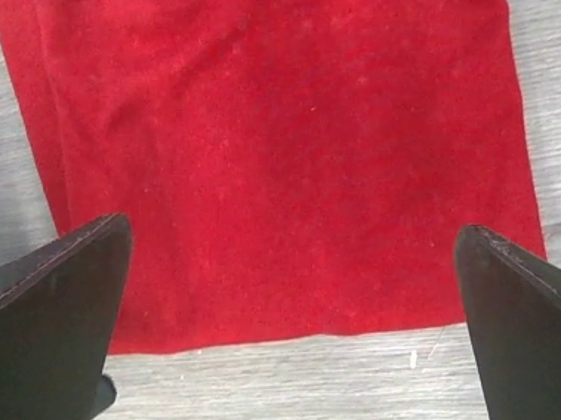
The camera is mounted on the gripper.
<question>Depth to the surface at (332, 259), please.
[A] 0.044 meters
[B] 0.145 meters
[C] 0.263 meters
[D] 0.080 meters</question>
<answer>[C]</answer>
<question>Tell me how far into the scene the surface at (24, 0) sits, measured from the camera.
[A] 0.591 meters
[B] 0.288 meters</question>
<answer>[B]</answer>
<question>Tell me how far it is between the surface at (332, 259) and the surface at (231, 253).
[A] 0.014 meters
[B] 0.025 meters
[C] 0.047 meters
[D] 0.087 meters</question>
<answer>[C]</answer>
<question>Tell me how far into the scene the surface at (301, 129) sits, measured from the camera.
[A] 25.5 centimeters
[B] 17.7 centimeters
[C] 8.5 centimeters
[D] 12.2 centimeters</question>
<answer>[A]</answer>
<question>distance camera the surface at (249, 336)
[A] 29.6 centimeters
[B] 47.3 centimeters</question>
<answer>[A]</answer>
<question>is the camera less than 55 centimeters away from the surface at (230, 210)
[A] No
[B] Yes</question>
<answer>[B]</answer>
